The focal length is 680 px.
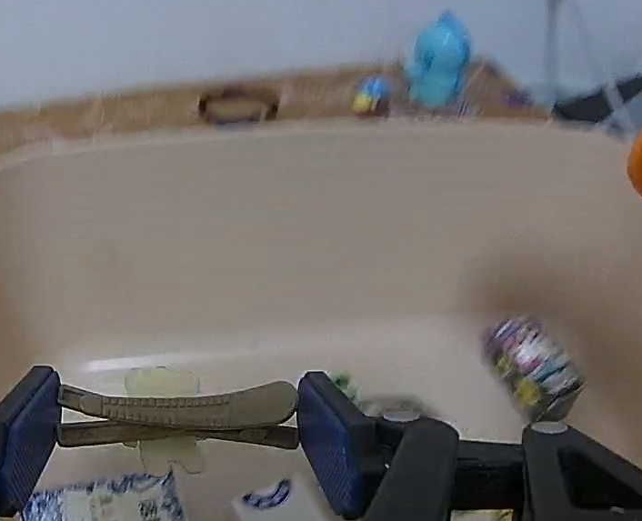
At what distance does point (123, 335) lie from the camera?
1.011ft

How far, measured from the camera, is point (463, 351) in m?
0.34

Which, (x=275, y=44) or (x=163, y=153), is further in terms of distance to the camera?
(x=275, y=44)

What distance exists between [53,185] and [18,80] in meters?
0.29

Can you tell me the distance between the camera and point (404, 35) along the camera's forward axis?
59.5 cm

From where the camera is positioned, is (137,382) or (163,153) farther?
(137,382)

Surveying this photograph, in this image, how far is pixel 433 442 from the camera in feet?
0.34

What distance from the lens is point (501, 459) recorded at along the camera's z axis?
0.328ft

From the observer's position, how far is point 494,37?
0.63 metres

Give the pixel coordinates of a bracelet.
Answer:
(240,104)

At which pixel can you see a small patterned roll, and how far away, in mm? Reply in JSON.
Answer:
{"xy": [536, 360], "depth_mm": 313}

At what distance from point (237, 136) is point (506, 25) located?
0.47 m

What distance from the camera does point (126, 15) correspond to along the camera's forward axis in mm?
487

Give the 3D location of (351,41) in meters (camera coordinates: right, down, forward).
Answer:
(0.031, -0.191, 0.579)

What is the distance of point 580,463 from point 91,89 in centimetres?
50.8

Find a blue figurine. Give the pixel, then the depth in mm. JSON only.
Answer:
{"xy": [440, 60], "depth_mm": 519}

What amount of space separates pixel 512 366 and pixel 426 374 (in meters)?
0.04

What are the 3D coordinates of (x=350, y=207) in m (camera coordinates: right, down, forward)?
(0.013, -0.023, 0.294)

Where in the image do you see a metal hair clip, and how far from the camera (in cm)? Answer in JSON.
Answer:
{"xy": [176, 410], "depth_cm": 14.9}

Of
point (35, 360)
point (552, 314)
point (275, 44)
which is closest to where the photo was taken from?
point (35, 360)

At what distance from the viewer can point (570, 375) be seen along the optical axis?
307 millimetres

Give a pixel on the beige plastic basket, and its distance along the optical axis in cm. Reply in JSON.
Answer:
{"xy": [272, 210], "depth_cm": 28.6}

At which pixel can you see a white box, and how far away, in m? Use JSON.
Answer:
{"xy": [285, 515], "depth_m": 0.251}
